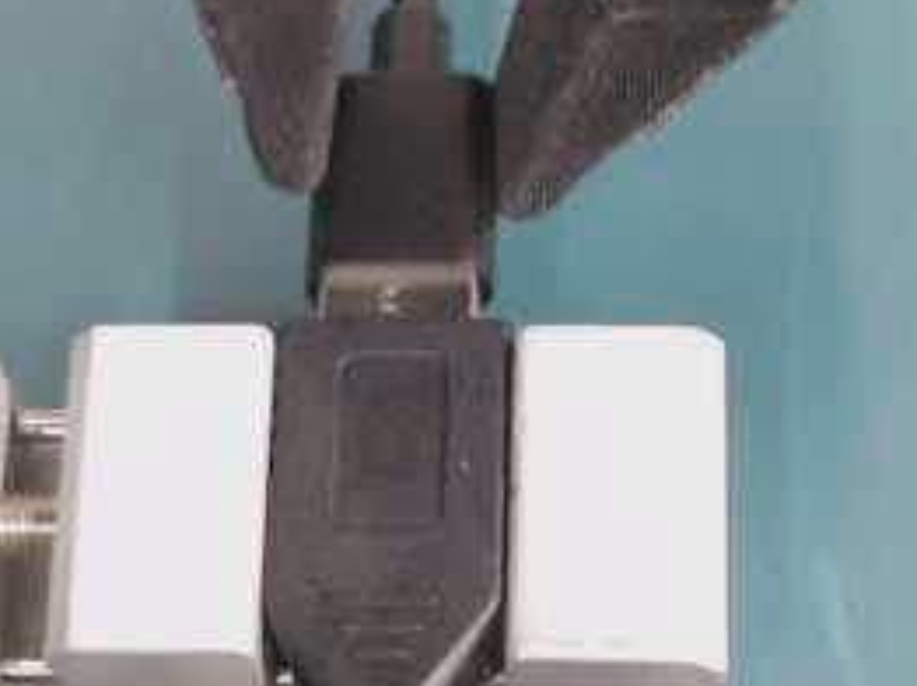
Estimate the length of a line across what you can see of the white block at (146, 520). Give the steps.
Actual size ≈ 1.4 cm
Opposite edges: (62, 519), (265, 522)
Size in pixels = √((265 − 62)² + (522 − 519)²) = 203 px
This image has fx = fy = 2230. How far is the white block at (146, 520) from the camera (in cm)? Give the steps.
Distance = focal length × actual size ÷ size in pixels = 2230 × 1.4 ÷ 203 = 15.4 cm
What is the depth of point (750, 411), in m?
0.17
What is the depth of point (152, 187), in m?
0.19
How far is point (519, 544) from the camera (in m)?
0.15
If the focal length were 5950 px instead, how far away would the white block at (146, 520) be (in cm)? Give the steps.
Distance = focal length × actual size ÷ size in pixels = 5950 × 1.4 ÷ 203 = 41.0 cm
